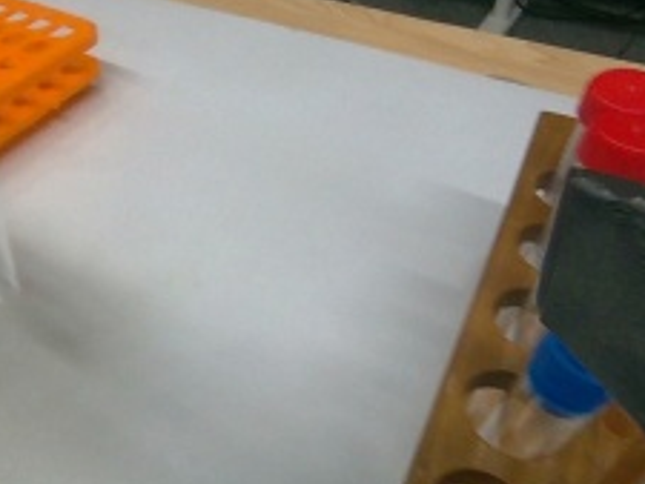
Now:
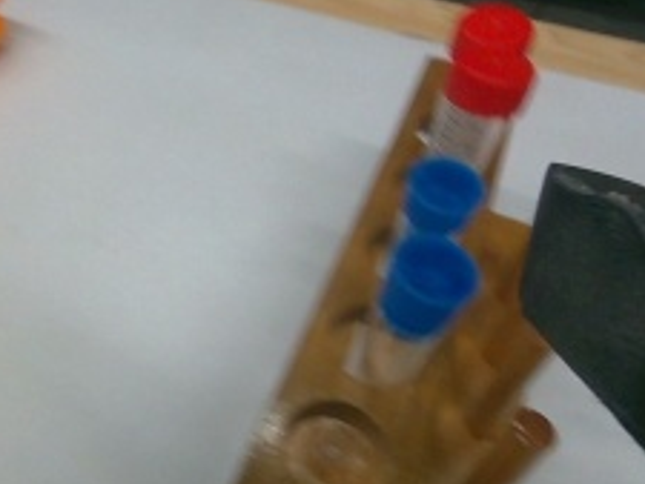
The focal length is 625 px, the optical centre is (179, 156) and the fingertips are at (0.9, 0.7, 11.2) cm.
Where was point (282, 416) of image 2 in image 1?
out of view
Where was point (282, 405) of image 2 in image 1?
[419, 472]
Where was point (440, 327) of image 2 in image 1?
[594, 406]
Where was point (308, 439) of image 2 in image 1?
out of view
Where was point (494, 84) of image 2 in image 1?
[637, 153]
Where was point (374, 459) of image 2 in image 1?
out of view
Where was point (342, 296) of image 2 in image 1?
[472, 360]
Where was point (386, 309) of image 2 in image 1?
[535, 382]
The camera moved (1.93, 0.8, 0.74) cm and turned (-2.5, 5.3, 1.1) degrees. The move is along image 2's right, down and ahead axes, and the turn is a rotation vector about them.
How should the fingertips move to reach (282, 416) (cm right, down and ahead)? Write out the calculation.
In image 1: out of view, so can't triangulate
Depth ≈ 13.9 cm
Right of the camera = (x - centre x) · depth / focal length = (282 - 179) · 13.9 / 625 = 2.3 cm
Down from the camera = (y - centre y) · depth / focal length = (416 - 156) · 13.9 / 625 = 5.8 cm
Offset = (right, down, depth) - fingertips = (2.3, 5.8, 13.9) - (0.9, 0.7, 11.2) = (1.4, 5.1, 2.7) cm
Between the fingers? no
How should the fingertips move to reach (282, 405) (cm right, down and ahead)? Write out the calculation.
In image 1: (419, 472)
Lens distortion: small
Corrected for the turn = (419, 472) rotated by (2.5, -5.3, -1.1) degrees = (356, 426)
Disparity in x = 356 - 282 = 74 px
Pixels from centre = 356 - 179 = 177 px
Depth = (focal length · move right - pixels from centre · move ahead) / disparity = (625 · 1.93 - 177 · 0.74) / 74 = (1206.25 - 130.98) / 74 = 1075.27 / 74 = 14.5 cm
Right of the camera = (x - centre x) · depth / focal length = (282 - 179) · 14.5 / 625 = 2.4 cm
Down from the camera = (y - centre y) · depth / focal length = (405 - 156) · 14.5 / 625 = 5.8 cm
Offset = (right, down, depth) - fingertips = (2.4, 5.8, 14.5) - (0.9, 0.7, 11.2) = (1.5, 5.1, 3.3) cm
Between the fingers? no
